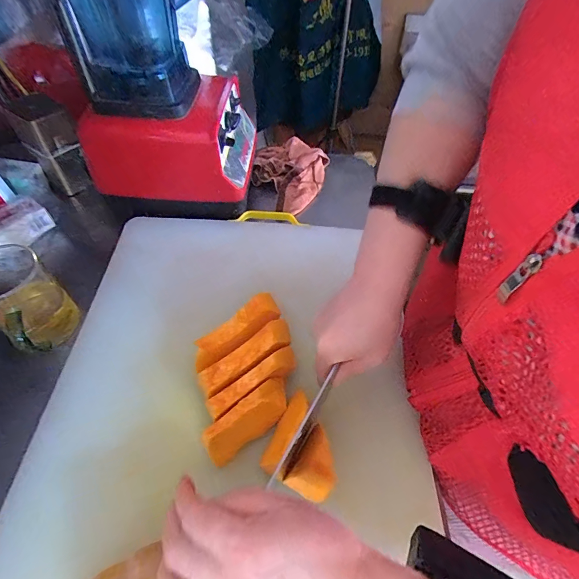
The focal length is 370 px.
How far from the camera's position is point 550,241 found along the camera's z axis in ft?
0.54

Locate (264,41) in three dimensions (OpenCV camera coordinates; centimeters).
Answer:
(-5.5, -53.9, 79.4)

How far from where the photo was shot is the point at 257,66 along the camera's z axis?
83.9 centimetres

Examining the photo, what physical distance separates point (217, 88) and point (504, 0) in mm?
453

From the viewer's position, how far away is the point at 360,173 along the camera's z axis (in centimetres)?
73.3

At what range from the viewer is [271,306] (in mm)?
419

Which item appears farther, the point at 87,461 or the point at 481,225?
the point at 87,461

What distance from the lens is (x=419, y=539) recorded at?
25.9 cm

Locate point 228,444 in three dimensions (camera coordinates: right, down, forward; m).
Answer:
(-0.058, 0.147, 0.347)

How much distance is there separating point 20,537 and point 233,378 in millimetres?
235

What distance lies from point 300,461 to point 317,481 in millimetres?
22

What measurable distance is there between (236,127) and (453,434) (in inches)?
19.97

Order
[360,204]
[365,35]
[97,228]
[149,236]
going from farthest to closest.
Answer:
1. [365,35]
2. [360,204]
3. [97,228]
4. [149,236]

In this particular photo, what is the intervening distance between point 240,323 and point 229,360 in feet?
0.15

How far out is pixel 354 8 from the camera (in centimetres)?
89.9

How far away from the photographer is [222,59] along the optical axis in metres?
0.75

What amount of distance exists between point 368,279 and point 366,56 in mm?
944

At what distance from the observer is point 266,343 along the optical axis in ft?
1.27

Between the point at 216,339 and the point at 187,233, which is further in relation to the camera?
the point at 187,233

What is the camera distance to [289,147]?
2.249ft

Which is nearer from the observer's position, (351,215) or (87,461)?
(87,461)

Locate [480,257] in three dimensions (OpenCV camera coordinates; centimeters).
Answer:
(11.3, -1.9, 21.6)

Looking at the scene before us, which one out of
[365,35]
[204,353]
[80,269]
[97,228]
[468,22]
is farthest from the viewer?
[365,35]
